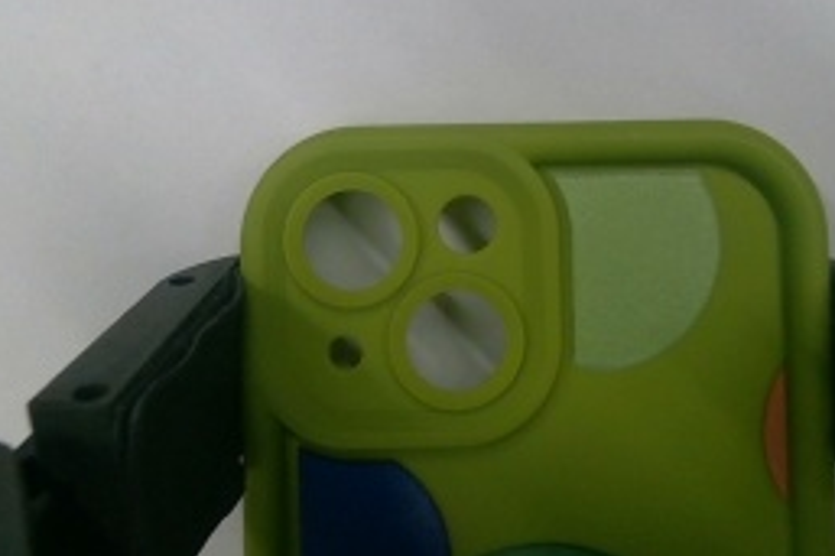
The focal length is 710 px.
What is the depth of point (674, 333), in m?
0.083
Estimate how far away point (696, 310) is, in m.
0.083
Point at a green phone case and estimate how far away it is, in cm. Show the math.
Position in the image: (537, 463)
Edge pixels: (249, 384), (827, 379)
Apparent size = sqrt((827 - 249)^2 + (384 - 379)^2) = 578 px
Real size ≈ 6.8 cm
Depth = focal length * real size / apparent size = 710 * 6.8 / 578 = 8.4 cm
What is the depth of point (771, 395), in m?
0.083
